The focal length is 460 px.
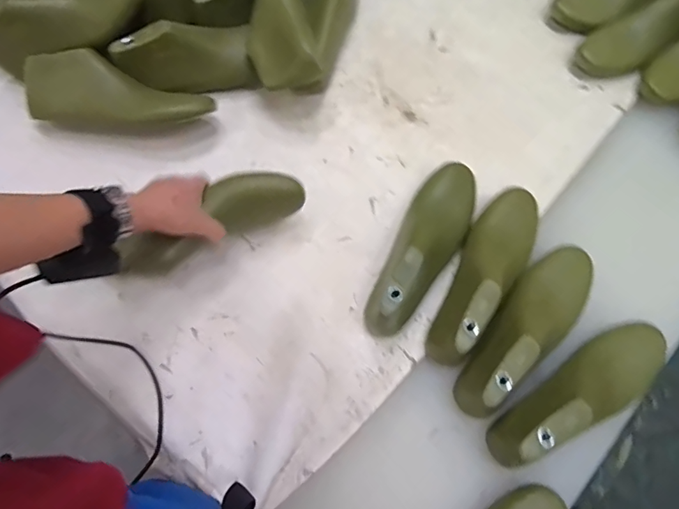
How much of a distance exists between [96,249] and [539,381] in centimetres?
50.1

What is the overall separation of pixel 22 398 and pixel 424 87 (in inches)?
42.61

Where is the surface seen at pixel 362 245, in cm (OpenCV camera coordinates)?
(3.0, -1.1, 60.5)

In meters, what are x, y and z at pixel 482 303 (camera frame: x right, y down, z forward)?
(0.153, 0.053, 0.489)

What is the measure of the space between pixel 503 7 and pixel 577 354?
58.0 centimetres

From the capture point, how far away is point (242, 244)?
597 millimetres

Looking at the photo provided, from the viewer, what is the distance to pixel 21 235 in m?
0.365

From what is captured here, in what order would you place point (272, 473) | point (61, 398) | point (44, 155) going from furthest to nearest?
point (61, 398) → point (44, 155) → point (272, 473)

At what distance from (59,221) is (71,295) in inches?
8.27

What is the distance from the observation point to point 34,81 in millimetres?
602

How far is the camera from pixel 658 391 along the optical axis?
615 millimetres

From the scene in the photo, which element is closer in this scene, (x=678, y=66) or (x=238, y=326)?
(x=238, y=326)

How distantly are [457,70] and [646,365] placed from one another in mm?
494

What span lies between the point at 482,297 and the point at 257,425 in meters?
0.290

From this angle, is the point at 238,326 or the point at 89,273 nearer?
the point at 89,273

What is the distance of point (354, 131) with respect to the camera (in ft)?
2.192

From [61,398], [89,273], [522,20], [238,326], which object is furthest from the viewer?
[61,398]

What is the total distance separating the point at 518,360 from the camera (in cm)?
47.1

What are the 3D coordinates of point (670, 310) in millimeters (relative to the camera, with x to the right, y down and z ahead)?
(418, 71, 576)

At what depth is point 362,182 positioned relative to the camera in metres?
0.643

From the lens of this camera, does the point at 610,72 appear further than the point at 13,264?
Yes

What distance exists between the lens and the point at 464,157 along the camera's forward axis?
2.171ft

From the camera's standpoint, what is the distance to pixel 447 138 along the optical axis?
26.60 inches
